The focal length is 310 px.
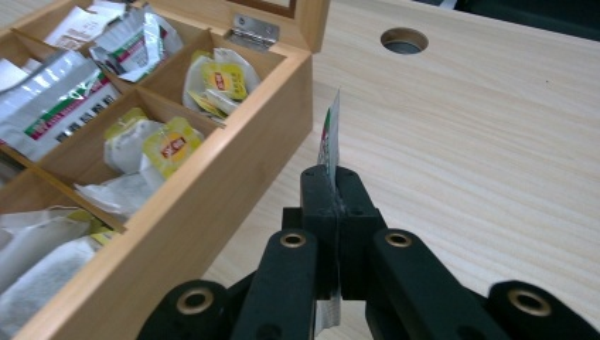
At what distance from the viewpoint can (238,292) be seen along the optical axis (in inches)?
2.61

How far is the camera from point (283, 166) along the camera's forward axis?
0.786ft

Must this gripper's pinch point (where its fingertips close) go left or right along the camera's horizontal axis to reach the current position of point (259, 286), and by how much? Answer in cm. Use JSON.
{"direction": "left", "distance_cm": 1.6}

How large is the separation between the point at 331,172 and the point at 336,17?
312mm

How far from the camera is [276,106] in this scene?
19.0cm

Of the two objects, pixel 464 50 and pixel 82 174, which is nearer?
pixel 82 174

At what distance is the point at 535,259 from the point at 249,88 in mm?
220

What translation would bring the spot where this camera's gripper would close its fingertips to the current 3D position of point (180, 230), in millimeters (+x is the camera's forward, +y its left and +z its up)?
(43, 69, -24)

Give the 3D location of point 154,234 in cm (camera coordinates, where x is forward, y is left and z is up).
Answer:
(13.9, 6.6, -2.9)

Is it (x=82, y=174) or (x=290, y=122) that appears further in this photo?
(x=290, y=122)

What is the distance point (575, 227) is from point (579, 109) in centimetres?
12.1

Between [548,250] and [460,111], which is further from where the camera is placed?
[460,111]

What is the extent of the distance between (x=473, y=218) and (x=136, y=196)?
215 mm

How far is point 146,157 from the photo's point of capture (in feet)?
0.521

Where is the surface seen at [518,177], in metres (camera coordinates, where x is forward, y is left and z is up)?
(0.225, -0.162, -0.006)

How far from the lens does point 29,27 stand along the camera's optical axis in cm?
24.1

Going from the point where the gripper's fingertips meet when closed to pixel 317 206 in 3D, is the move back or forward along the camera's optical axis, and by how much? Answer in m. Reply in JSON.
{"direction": "back", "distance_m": 0.028}

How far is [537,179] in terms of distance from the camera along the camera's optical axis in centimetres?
22.4

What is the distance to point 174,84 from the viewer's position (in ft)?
0.696

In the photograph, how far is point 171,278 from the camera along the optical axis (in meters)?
0.166

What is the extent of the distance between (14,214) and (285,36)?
0.182 m

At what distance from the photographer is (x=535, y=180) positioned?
0.223m

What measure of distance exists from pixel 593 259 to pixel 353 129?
0.178 metres

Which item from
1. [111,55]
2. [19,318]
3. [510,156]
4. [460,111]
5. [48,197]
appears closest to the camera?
[19,318]

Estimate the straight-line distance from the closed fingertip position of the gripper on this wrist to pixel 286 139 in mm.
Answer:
117

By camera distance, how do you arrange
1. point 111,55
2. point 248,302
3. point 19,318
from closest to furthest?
point 248,302, point 19,318, point 111,55

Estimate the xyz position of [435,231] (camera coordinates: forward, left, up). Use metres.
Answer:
(0.205, -0.091, -0.041)
